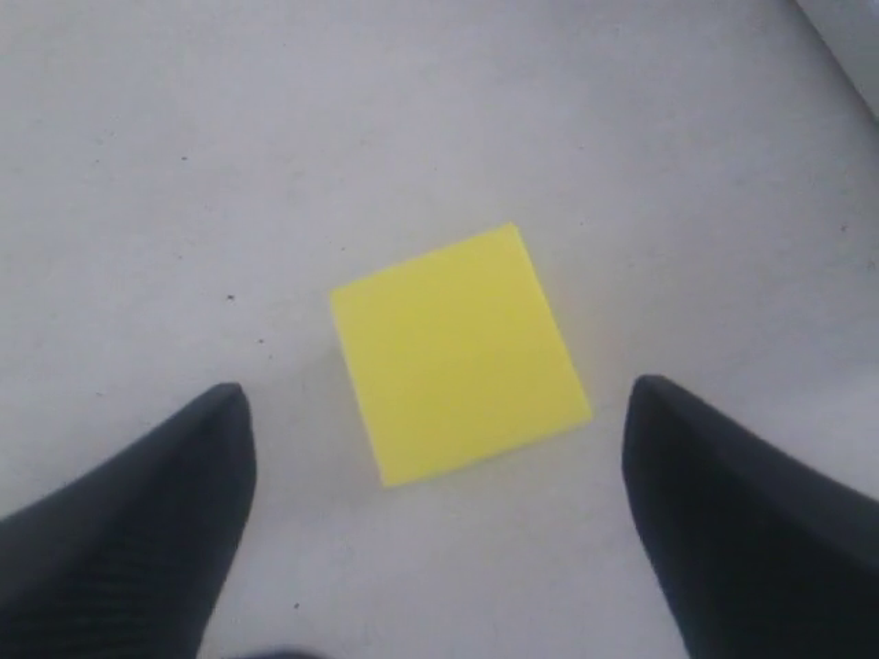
- The cube less wide than 37 mm?
[1] No
[2] Yes
- 1
- So how far away from us is the cube in this picture?
[1] 187 mm
[2] 40 mm
[3] 67 mm
[4] 112 mm
- 1
